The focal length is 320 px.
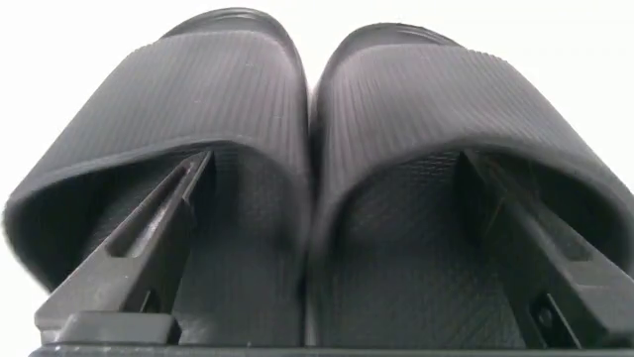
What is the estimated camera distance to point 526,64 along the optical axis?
0.182 meters

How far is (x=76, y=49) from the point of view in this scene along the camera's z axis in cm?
18.2

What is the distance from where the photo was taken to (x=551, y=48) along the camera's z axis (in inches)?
7.29

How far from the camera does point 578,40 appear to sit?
0.610ft

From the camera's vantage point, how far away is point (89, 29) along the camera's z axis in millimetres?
191

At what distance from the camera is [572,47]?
0.185 m

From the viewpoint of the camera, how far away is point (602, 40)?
18.5 centimetres

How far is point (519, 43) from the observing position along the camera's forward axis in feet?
0.615

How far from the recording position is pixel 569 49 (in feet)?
0.606
